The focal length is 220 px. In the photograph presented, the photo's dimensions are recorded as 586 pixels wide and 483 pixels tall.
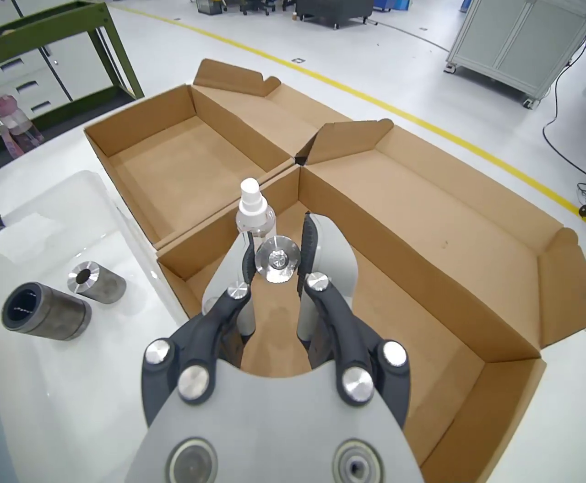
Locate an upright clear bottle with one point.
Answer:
(255, 216)

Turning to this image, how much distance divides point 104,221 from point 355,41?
349.4cm

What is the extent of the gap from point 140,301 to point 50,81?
2.076 m

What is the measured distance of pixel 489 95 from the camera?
1.904 m

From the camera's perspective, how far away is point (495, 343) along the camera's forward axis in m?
0.206

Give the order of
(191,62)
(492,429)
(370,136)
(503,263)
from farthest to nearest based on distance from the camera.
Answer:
(191,62)
(370,136)
(503,263)
(492,429)

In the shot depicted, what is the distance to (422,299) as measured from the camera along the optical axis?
0.257 m

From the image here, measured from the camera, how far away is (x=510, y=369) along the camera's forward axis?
19.1 cm

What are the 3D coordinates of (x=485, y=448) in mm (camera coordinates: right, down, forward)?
(162, 170, 148)

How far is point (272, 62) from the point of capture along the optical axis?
2.123 metres

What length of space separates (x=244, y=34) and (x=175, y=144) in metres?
3.271

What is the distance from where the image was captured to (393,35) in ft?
9.194

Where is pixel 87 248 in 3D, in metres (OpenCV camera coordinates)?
(-0.291, 0.020, 0.316)

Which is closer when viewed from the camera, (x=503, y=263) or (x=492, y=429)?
(x=492, y=429)

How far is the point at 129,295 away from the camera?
28.1 cm

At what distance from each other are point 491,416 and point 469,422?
25mm

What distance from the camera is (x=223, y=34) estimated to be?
2669 mm

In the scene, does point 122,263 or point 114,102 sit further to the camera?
point 114,102
